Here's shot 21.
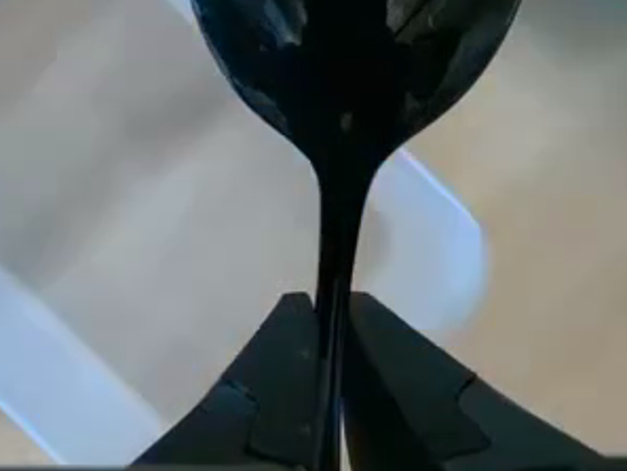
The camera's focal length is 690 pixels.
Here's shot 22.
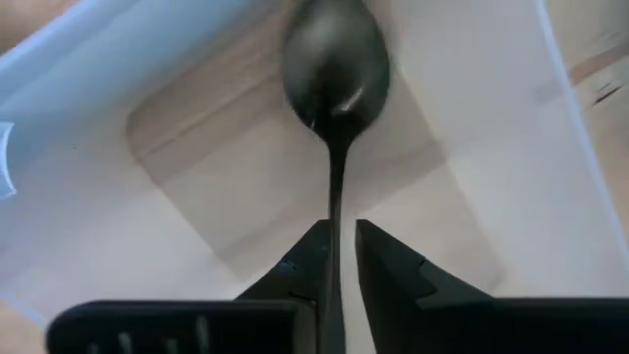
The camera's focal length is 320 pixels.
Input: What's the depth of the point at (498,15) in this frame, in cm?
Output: 12.5 centimetres
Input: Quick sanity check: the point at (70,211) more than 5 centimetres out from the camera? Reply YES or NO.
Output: YES
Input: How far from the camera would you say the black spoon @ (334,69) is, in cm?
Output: 11.5 centimetres
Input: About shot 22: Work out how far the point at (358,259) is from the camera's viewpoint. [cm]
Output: 9.9 centimetres
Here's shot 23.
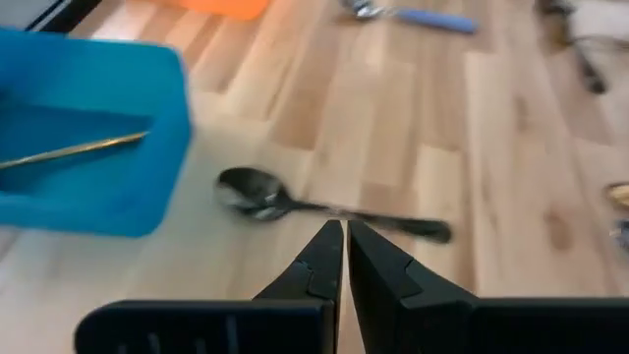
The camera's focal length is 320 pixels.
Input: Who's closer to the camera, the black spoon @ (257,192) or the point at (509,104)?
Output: the black spoon @ (257,192)
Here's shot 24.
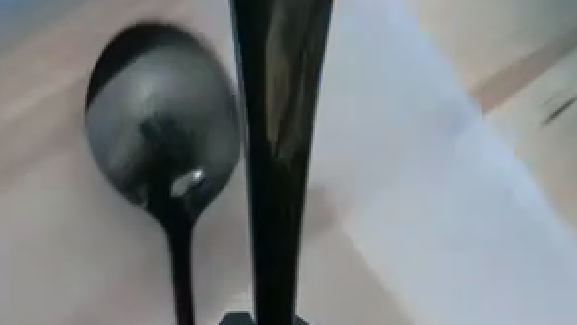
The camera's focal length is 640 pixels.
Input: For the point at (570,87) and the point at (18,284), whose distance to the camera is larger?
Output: the point at (570,87)
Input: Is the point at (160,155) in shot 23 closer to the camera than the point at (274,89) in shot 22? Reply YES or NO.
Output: NO
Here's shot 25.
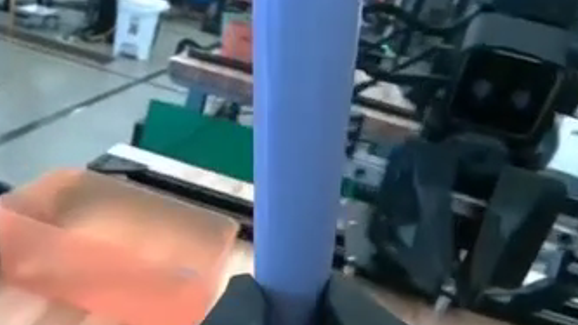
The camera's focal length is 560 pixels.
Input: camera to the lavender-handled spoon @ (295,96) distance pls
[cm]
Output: 8.6 centimetres
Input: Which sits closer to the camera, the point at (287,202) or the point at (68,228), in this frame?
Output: the point at (287,202)
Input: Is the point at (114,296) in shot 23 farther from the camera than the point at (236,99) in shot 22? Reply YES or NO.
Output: YES
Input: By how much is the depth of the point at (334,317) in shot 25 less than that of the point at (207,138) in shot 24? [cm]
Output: 7.4 centimetres
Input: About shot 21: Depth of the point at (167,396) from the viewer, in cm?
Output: 24.7 centimetres
